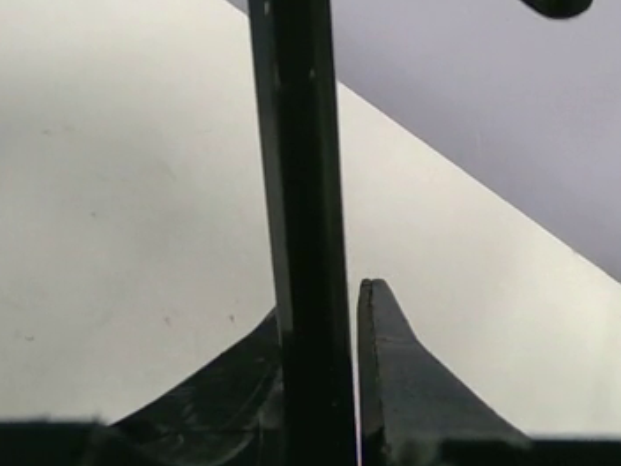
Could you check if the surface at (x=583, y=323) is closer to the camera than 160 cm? yes
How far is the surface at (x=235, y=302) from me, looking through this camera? approximately 56 cm
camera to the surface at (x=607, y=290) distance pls approximately 74 cm
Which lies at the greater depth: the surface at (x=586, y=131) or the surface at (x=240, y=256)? the surface at (x=586, y=131)
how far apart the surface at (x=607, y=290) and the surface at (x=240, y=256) approximately 38 cm
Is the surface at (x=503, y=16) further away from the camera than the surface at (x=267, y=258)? yes
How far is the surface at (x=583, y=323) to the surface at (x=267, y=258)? approximately 31 cm
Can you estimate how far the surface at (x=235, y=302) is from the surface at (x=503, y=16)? approximately 39 cm
